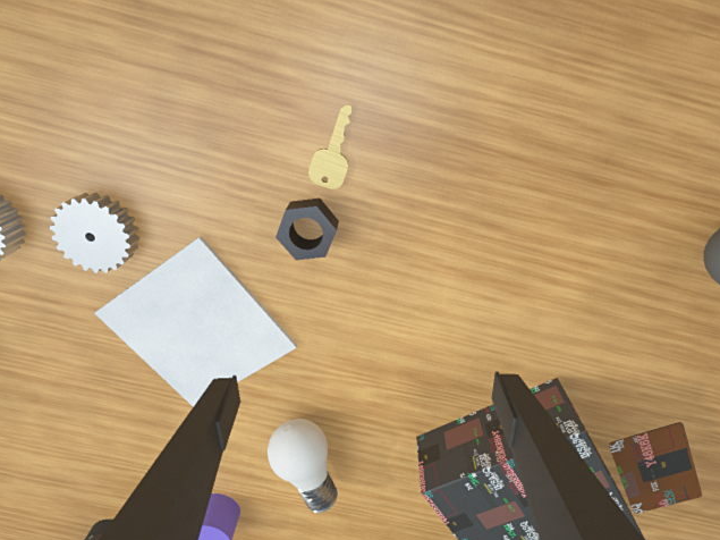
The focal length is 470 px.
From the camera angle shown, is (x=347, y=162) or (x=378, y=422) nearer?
(x=347, y=162)

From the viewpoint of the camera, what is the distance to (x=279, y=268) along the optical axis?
1.007 feet

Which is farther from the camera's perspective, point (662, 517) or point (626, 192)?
point (662, 517)

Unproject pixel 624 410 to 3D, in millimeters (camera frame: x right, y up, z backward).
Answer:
(193, -103, -344)

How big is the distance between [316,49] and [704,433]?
382 mm

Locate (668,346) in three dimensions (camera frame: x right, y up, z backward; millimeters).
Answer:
(209, -52, -319)

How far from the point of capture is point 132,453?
0.386 metres

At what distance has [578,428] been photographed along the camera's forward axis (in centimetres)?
29.1

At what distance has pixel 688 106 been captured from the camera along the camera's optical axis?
254mm

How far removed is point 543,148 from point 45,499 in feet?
1.611

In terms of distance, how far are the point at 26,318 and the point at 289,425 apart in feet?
0.659

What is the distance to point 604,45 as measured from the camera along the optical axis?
0.244 m

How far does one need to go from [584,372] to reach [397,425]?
14.1 cm

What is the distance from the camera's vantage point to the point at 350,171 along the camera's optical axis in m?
0.278

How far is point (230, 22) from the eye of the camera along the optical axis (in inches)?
9.71

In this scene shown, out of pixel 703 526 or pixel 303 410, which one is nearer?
pixel 303 410

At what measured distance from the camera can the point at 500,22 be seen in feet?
0.791
